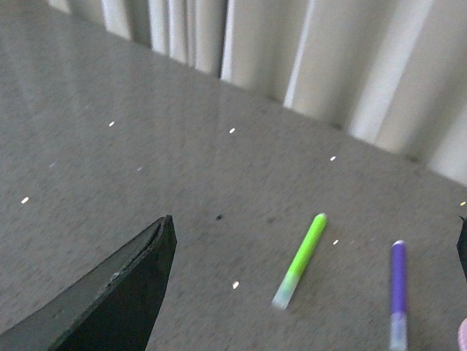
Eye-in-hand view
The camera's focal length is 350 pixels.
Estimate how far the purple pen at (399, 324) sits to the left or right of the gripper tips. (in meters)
right 0.111 meters

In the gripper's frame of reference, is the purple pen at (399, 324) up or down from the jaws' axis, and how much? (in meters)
down 0.259 meters

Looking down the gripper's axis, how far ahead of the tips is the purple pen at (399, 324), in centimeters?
14.7 centimeters

